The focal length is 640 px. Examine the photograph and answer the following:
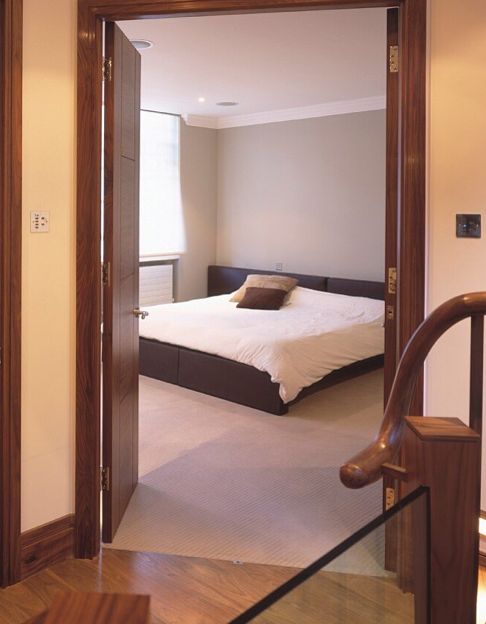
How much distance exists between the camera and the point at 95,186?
268cm

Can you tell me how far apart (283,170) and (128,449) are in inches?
195

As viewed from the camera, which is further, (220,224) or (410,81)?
(220,224)

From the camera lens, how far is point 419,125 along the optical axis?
8.06ft

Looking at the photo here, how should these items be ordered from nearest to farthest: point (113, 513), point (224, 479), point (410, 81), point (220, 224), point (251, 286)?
1. point (410, 81)
2. point (113, 513)
3. point (224, 479)
4. point (251, 286)
5. point (220, 224)

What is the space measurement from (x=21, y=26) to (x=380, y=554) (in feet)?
7.52

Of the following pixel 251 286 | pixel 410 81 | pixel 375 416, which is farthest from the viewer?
pixel 251 286

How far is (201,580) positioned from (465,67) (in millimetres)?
2246

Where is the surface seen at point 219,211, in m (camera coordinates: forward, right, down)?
(8.22, -0.30, -1.29)

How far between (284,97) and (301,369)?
3.12m

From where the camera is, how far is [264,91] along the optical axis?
622 cm

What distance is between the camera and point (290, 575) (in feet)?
8.75

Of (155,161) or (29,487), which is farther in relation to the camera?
(155,161)

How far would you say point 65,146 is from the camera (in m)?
2.66

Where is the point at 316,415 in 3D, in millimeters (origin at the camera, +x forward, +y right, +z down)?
(4756, 538, 763)

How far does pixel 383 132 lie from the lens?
6446 mm

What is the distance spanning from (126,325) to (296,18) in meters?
2.17

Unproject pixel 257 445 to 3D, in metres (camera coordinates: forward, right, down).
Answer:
(4.12, 0.09, 0.85)

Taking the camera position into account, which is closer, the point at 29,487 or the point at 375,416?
the point at 29,487

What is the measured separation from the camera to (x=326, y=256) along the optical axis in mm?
7099

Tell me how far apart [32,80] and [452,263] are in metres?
1.80

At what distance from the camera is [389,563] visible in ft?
3.67

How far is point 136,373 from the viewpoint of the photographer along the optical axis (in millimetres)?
3326
